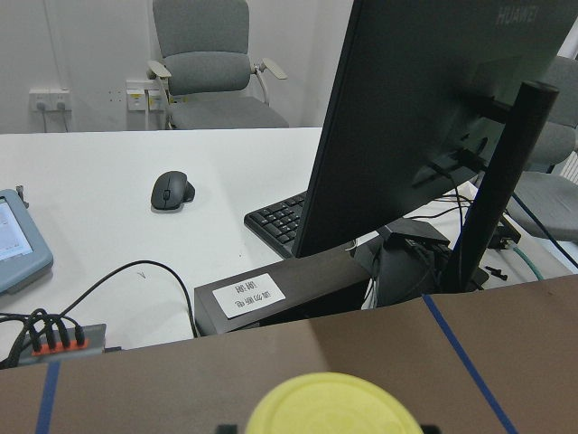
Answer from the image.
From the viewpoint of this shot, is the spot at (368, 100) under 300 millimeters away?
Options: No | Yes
No
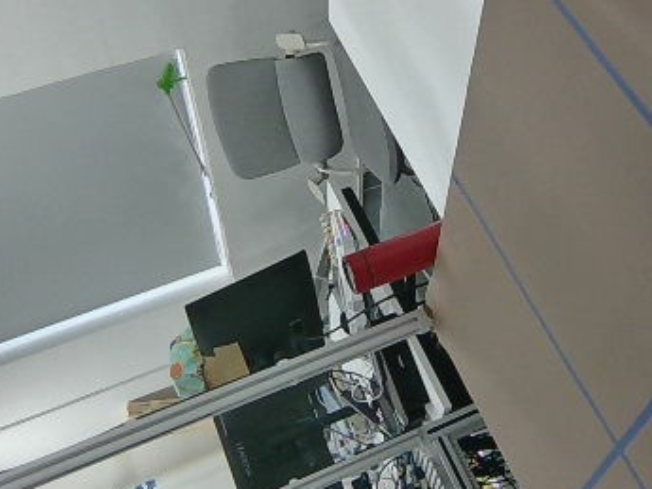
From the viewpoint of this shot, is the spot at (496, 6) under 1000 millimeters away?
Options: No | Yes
Yes
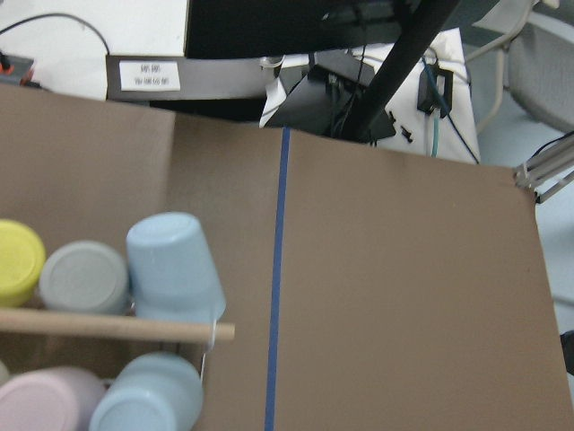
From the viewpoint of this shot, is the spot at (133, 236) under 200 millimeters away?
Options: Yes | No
No
